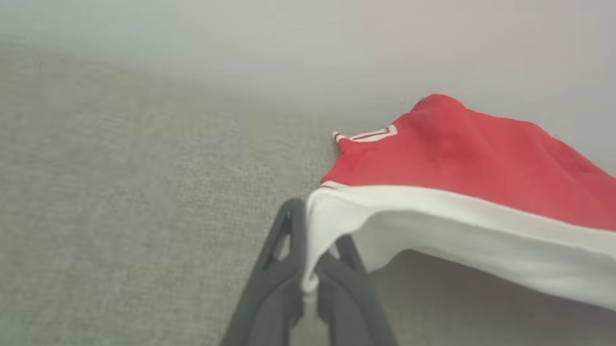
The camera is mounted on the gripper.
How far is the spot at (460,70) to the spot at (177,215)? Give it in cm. 34.6 centimeters
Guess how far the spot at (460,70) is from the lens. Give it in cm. 41.0 centimeters
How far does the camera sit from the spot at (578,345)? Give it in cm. 18.3 centimeters
